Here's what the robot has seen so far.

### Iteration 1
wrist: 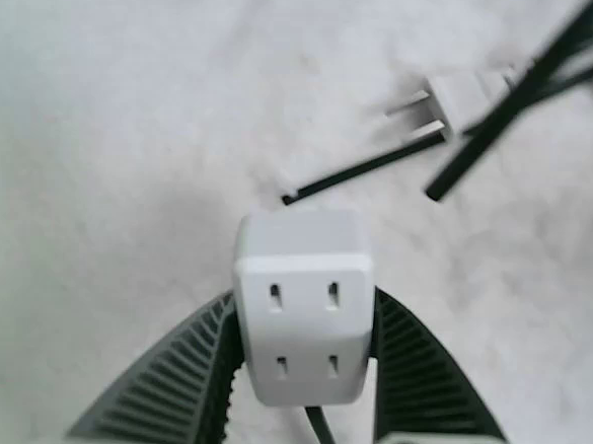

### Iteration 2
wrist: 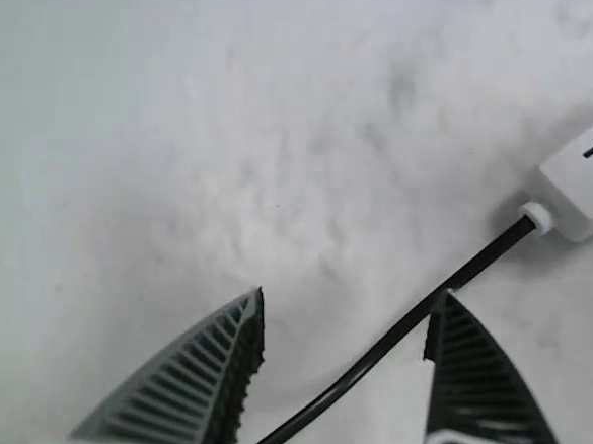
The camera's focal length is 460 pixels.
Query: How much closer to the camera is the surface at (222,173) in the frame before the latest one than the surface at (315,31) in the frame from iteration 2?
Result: 3.2 cm.
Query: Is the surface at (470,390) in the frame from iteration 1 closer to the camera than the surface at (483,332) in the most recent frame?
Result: Yes.
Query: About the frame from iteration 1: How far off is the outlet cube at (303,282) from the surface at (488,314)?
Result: Approx. 10.7 cm.
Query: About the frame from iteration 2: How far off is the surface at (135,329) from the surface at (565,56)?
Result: Approx. 20.7 cm.
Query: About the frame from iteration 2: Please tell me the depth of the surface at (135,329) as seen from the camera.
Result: Approx. 20.1 cm.
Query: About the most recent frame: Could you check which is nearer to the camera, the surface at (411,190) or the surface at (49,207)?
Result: The surface at (411,190).
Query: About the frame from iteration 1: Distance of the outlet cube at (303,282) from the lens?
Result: Approx. 10.0 cm.
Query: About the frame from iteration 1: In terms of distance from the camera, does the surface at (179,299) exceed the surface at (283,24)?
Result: Yes.
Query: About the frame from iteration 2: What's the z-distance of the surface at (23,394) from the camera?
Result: Approx. 20.9 cm.
